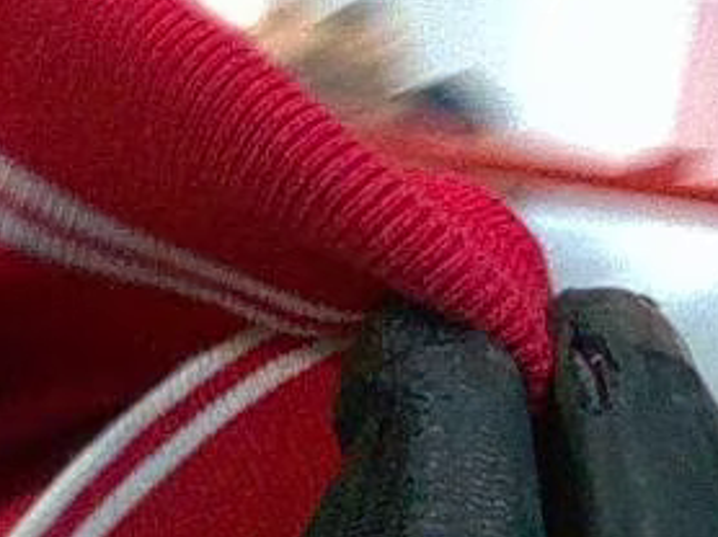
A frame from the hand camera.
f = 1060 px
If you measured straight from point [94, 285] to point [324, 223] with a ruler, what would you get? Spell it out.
Four centimetres
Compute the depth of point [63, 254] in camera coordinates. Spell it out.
Eleven centimetres
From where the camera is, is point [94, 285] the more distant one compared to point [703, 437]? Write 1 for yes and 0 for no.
1
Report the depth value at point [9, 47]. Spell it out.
Nine centimetres
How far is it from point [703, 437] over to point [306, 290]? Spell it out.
Four centimetres
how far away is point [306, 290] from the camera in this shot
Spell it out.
Nine centimetres
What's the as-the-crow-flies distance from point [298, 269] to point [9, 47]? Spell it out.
Three centimetres
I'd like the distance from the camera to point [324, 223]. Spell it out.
Eight centimetres
